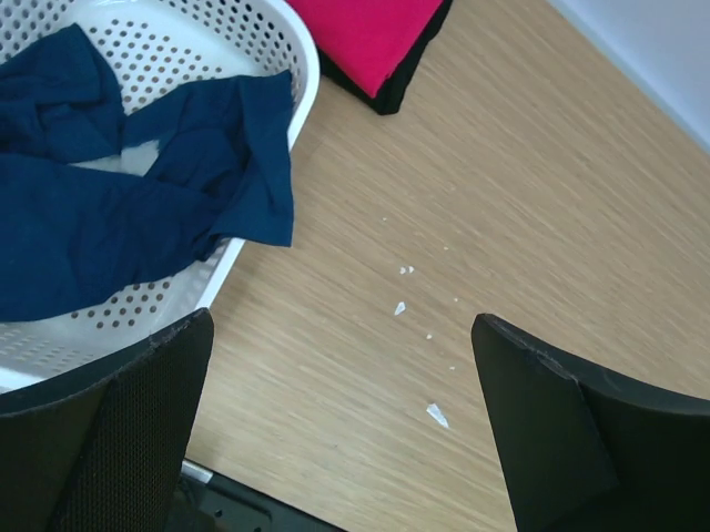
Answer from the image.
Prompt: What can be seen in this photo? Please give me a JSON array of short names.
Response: ["white perforated basket", "dark blue cloth", "folded pinkish-red fabric", "folded black fabric", "small white scraps", "wood-grain surface", "black gripper fingers"]

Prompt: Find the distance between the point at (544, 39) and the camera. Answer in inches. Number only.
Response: 22.8

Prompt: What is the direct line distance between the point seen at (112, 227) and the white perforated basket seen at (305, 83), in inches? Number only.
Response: 7.9

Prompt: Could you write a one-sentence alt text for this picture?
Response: A robot gripper's view of a wood-grain surface with a dark blue cloth in a white perforated basket, folded pink and black fabric, and a few small white scraps.

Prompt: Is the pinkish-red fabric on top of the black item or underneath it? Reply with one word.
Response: Top

